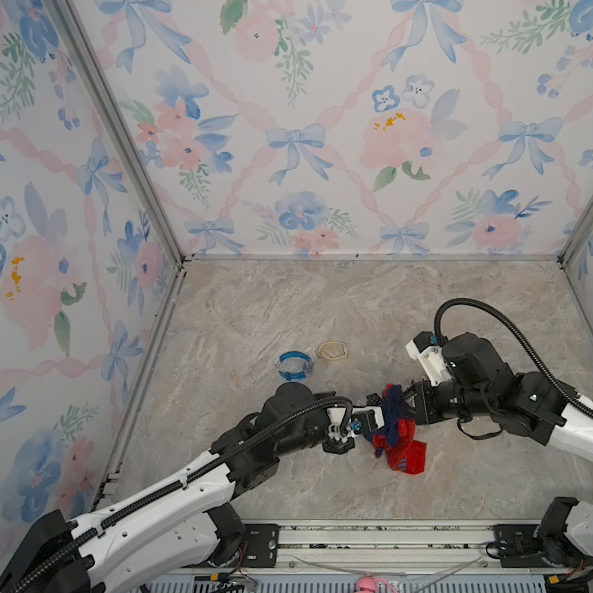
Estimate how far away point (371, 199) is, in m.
1.120
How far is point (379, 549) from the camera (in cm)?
77.0
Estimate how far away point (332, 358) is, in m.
1.012
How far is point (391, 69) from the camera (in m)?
0.872
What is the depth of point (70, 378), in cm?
78.7
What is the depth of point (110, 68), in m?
0.852
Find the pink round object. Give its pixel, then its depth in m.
(377, 585), 0.723 m
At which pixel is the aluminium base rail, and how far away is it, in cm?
(315, 549), 76.7 cm
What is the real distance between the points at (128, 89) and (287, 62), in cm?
35.3
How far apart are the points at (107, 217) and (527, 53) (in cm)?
97.7
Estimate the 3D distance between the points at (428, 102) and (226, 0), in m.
0.457
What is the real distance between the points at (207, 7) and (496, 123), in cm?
65.7
